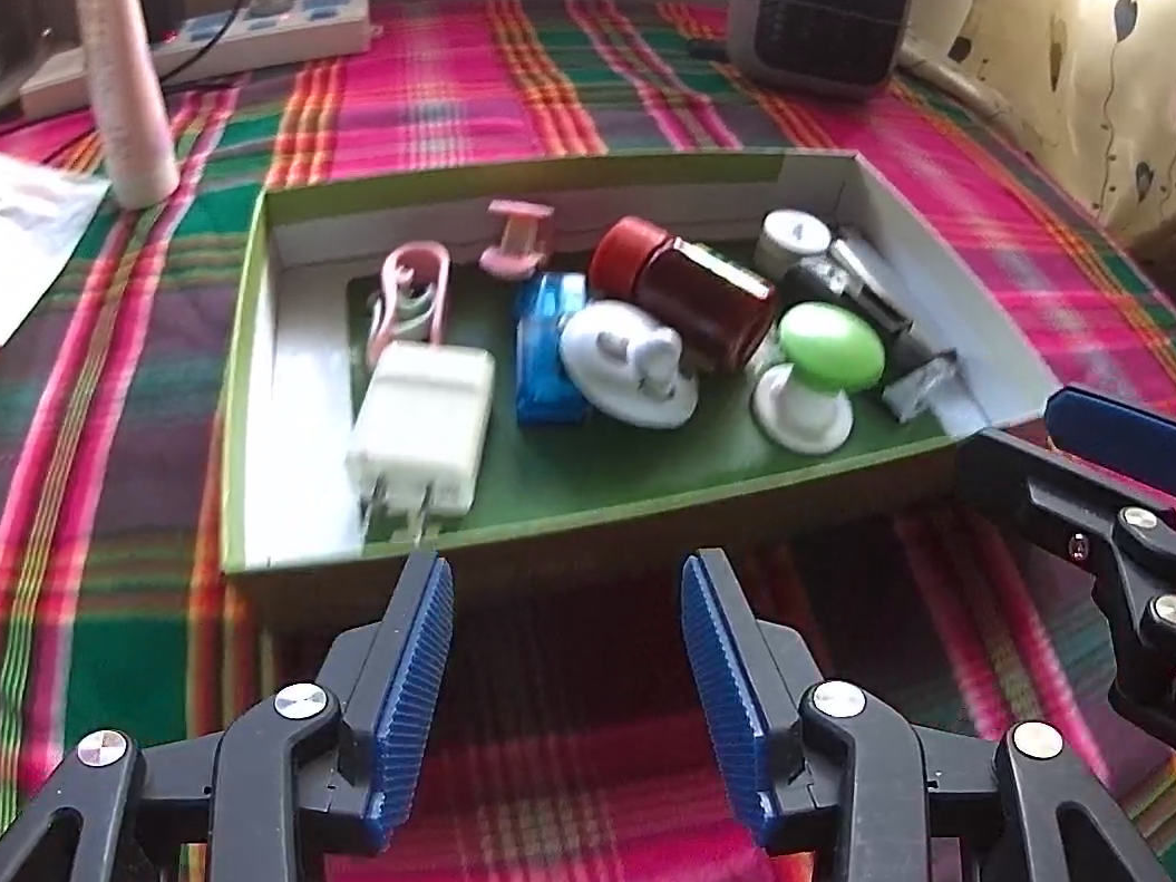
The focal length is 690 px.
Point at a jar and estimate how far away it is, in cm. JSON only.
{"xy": [721, 310], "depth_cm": 20.1}
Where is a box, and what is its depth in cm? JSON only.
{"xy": [294, 315], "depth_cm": 22.2}
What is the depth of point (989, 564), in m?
0.175
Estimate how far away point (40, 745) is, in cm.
11.9
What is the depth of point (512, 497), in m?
0.181
